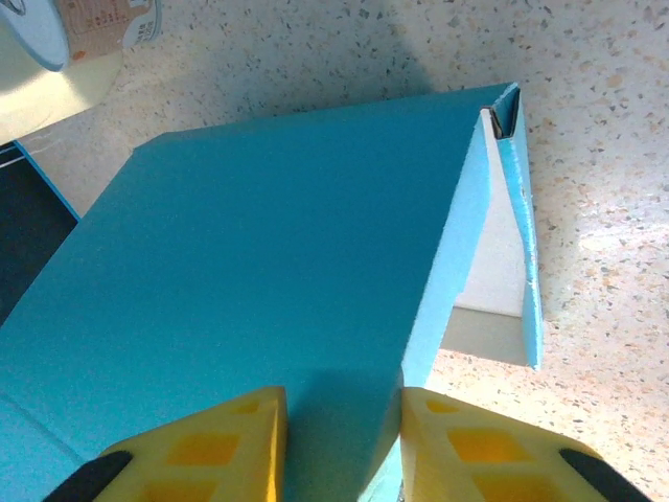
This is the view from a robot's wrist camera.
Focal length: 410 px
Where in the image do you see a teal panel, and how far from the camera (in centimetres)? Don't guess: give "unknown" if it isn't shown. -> (261, 261), 12.8 centimeters
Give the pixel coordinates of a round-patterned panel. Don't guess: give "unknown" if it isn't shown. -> unknown
